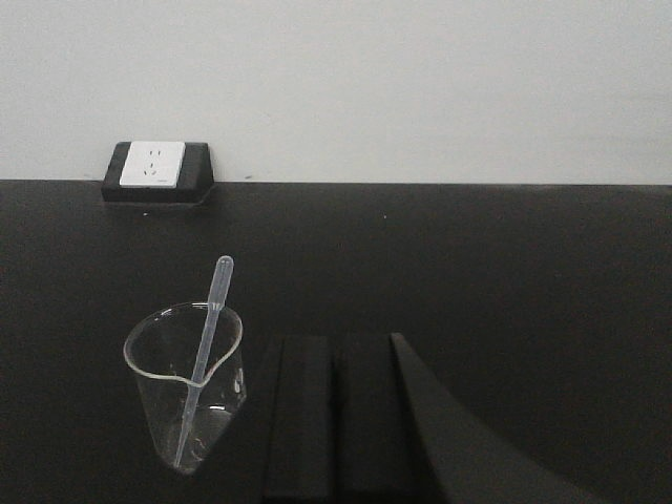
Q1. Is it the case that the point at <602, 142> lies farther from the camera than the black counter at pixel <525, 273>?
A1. Yes

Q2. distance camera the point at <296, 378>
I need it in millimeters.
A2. About 96 millimeters

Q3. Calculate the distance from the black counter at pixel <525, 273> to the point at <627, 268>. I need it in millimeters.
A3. About 119 millimeters

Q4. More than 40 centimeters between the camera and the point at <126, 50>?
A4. Yes

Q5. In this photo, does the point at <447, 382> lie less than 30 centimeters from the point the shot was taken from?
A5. No

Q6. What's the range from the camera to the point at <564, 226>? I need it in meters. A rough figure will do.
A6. About 0.70 meters

